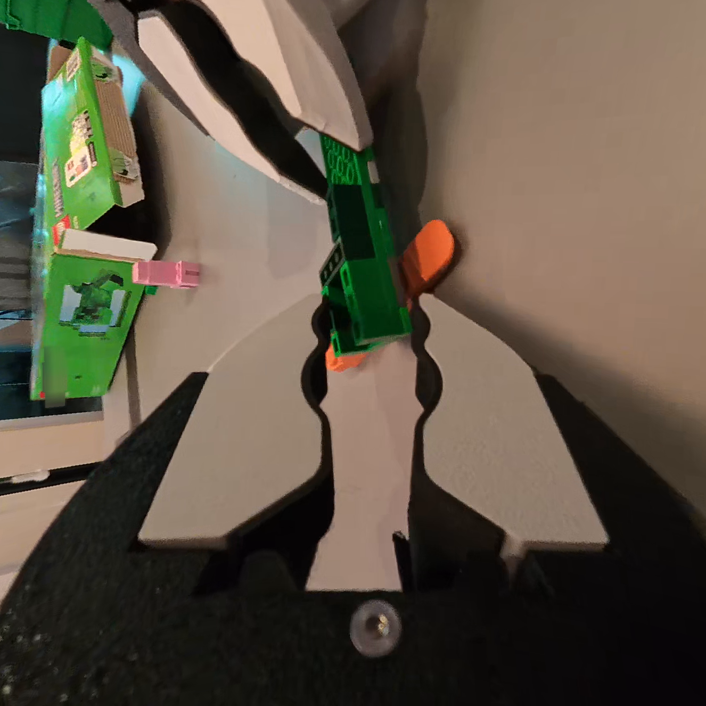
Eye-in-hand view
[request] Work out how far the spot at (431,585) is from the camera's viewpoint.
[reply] 5.7 inches
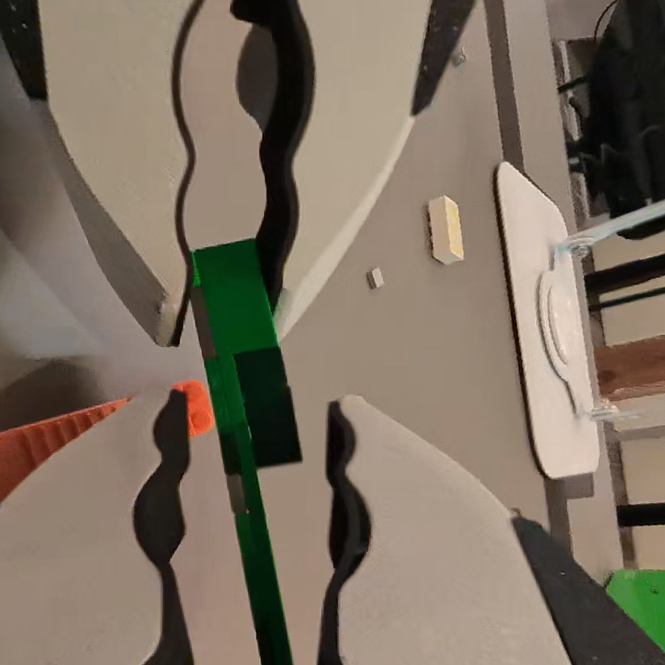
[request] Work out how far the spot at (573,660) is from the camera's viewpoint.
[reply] 2.8 inches
